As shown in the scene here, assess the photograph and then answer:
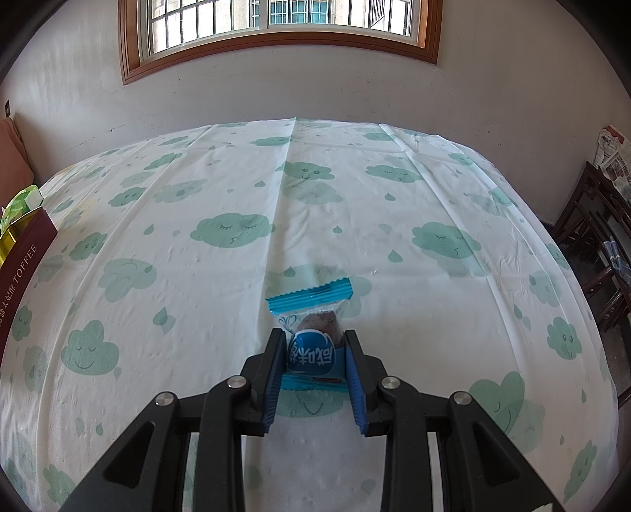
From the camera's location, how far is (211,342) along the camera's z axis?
12.8 cm

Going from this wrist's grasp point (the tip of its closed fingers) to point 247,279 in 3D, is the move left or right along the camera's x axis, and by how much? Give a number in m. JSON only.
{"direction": "left", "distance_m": 0.043}

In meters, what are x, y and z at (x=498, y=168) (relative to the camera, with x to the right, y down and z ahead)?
(1.094, -0.607, 1.002)

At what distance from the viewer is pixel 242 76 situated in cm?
78.3

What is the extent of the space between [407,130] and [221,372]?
1.725 feet

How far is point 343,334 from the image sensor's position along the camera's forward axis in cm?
11.6

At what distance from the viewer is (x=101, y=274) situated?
0.16m

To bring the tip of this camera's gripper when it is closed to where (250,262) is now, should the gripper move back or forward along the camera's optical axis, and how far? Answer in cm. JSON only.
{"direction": "forward", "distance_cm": 3.9}

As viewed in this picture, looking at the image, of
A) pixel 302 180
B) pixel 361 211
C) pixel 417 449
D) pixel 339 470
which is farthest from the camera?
pixel 302 180

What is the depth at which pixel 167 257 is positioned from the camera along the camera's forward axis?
17.0 centimetres

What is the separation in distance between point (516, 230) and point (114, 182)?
0.58 meters

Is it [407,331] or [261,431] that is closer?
[261,431]

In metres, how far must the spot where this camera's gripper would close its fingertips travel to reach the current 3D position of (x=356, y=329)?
0.03

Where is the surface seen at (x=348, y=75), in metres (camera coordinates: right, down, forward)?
(0.162, -0.851, 0.780)

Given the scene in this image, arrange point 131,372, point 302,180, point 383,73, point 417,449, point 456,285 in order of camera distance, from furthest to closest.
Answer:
1. point 383,73
2. point 302,180
3. point 456,285
4. point 131,372
5. point 417,449

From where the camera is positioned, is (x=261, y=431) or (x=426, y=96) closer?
(x=261, y=431)

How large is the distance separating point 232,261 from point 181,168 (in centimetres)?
21.2

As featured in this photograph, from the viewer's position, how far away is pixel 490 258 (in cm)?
17.9

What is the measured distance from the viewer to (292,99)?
0.87 metres

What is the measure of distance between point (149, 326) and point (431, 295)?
19.1cm

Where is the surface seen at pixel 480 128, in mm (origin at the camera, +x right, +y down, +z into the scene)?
(876, -748, 857)

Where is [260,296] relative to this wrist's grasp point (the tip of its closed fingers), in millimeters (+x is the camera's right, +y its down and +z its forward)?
(-33, -21, 20)

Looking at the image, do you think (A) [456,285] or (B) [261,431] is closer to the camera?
(B) [261,431]

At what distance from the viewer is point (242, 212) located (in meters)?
0.21

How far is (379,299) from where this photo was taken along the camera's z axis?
150 mm

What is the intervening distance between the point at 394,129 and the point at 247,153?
0.30m
